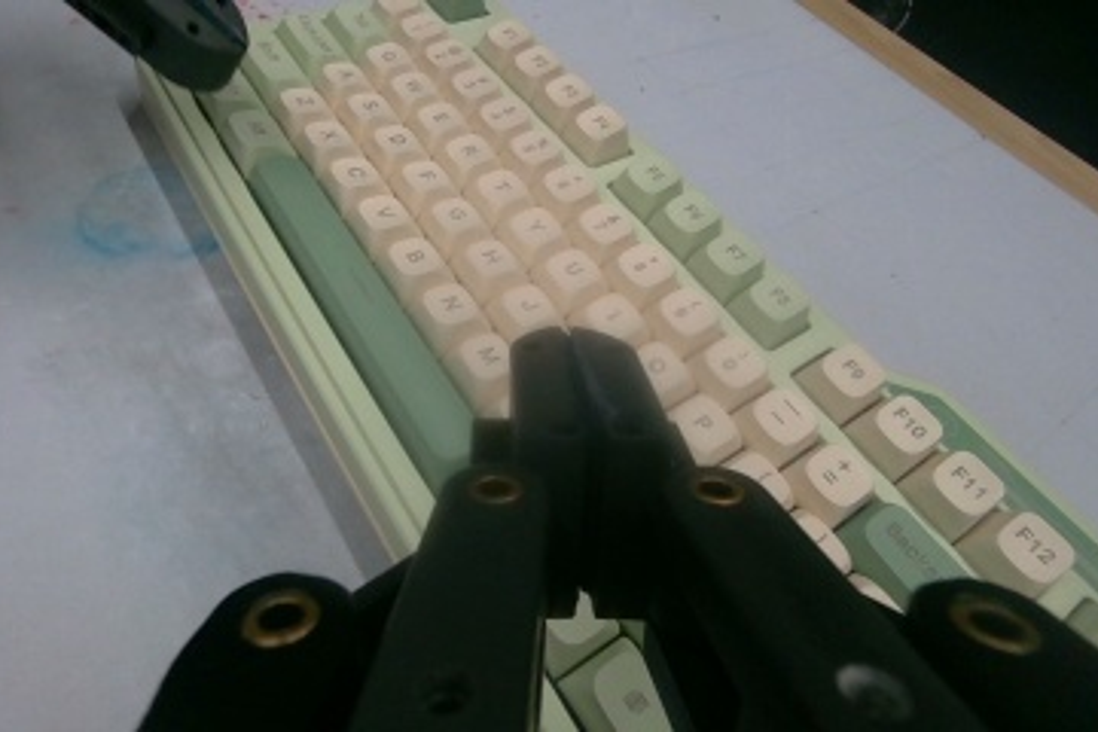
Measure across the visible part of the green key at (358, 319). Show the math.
Physical span ≈ 1.6 cm
Opposite edges: (338, 331), (391, 300)
Span in pixels = sqrt((391 - 338)^2 + (331 - 300)^2) = 61 px
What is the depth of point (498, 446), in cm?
8.6
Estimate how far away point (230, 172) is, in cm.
20.1
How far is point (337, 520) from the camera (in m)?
0.167
